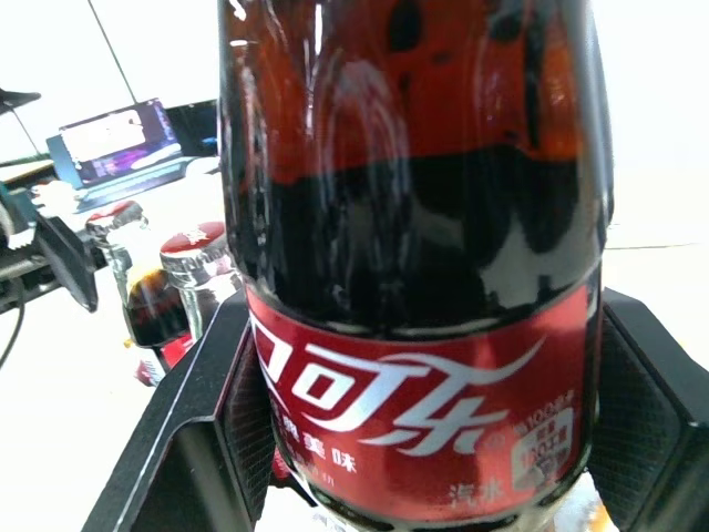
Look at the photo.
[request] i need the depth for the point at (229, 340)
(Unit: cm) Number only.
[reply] 6.9
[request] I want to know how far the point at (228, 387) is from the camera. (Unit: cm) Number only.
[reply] 6.2
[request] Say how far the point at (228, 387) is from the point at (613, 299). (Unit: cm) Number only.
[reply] 6.2
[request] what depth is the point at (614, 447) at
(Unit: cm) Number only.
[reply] 6.6
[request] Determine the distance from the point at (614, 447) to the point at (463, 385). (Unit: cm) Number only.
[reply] 3.2
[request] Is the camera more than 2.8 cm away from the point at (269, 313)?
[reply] Yes.
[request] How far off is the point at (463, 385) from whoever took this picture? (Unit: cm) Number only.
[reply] 5.4
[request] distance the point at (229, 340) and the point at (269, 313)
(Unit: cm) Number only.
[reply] 1.5
